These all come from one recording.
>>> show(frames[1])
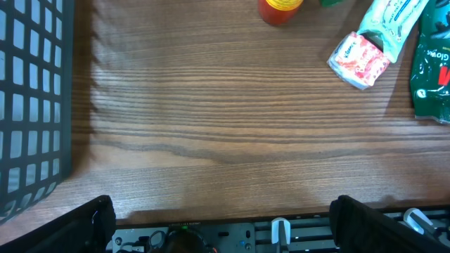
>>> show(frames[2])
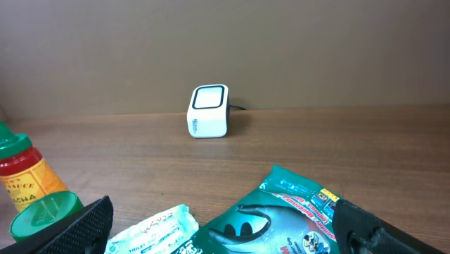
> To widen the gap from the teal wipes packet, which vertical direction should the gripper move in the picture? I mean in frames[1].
down
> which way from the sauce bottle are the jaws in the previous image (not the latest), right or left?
left
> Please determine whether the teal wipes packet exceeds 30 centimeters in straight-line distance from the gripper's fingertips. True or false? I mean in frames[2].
False.
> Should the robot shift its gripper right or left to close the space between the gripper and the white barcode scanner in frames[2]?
left
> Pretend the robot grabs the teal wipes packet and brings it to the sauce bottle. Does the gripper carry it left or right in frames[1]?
left
